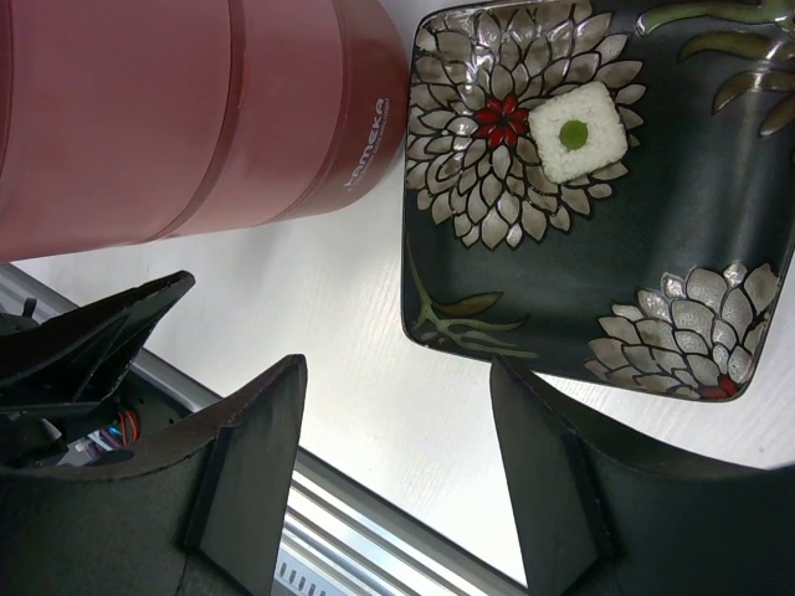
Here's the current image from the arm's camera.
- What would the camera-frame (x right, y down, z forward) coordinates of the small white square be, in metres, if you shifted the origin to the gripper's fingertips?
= (0.090, -0.112, 0.083)
